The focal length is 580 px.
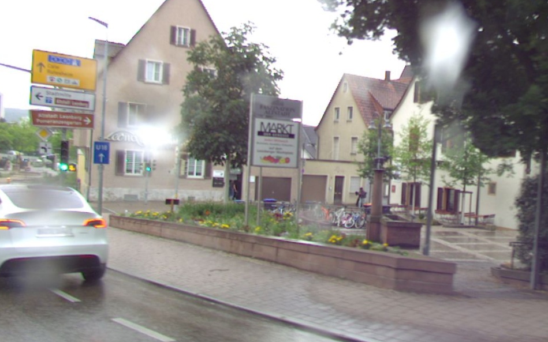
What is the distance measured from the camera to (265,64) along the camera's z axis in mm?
22884

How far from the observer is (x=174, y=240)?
56.2ft

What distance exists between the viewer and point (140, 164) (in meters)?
42.3

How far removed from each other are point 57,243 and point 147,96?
112 ft

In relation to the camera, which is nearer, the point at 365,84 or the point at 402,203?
the point at 402,203

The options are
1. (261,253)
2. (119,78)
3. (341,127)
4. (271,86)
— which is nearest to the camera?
(261,253)

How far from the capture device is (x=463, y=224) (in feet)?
86.0

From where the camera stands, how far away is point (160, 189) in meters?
42.7

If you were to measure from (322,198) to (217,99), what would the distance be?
2726 cm

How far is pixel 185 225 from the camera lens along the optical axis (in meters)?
18.9

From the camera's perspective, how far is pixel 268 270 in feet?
36.6

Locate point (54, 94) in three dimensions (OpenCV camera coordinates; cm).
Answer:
(-771, -268, 2243)

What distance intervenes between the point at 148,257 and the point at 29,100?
35.5 ft

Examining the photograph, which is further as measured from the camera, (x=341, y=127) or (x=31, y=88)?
(x=341, y=127)

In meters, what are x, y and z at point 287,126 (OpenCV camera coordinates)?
(0.41, -1.14, 15.39)

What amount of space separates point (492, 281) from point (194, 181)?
3289 cm

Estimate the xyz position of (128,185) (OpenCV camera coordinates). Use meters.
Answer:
(-9.76, 0.99, 41.97)

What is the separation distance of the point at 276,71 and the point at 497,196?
42.5 ft

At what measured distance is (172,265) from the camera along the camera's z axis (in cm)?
1235

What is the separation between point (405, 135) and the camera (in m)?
30.0

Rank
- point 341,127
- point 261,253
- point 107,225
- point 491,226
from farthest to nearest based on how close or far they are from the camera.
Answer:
point 341,127
point 491,226
point 261,253
point 107,225

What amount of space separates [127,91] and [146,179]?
621 cm

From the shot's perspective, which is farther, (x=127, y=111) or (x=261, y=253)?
(x=127, y=111)
